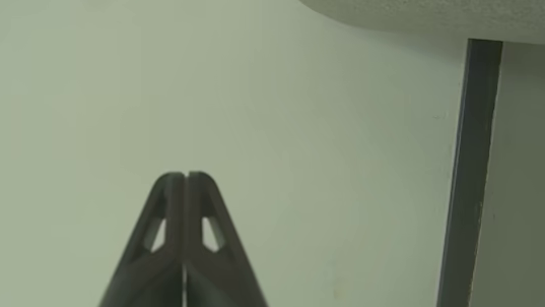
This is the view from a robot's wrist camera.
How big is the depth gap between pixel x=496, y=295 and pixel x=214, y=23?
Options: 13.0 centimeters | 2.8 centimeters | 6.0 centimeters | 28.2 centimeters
13.0 centimeters

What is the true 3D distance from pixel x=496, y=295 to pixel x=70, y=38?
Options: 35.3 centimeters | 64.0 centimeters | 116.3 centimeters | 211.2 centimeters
64.0 centimeters

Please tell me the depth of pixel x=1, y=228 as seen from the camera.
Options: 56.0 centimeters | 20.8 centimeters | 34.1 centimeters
56.0 centimeters

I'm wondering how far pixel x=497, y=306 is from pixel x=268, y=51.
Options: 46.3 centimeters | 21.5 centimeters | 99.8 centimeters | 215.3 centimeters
46.3 centimeters

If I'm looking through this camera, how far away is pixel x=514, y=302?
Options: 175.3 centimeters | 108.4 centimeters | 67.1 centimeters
67.1 centimeters

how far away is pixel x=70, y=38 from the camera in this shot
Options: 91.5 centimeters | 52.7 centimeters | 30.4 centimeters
52.7 centimeters

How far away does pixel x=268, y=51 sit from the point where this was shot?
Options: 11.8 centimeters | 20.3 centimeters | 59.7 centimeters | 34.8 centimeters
59.7 centimeters

